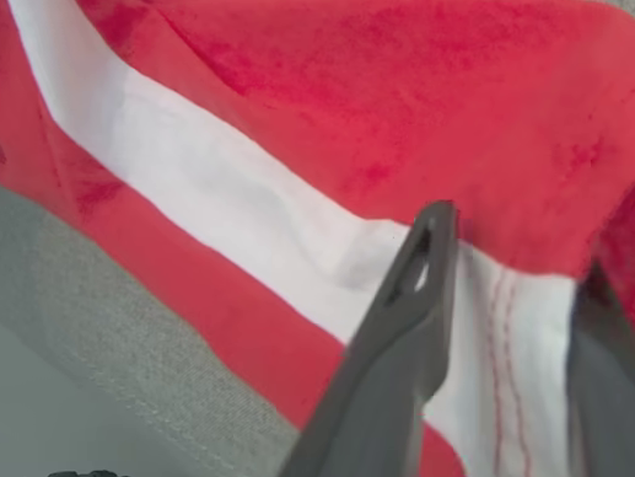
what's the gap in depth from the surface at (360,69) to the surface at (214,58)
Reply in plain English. Roughly 1.2 in.
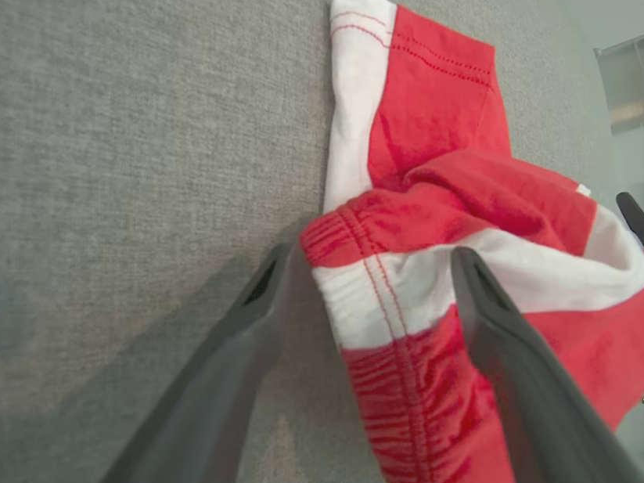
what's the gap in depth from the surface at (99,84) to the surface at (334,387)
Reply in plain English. Roughly 1.8 in.
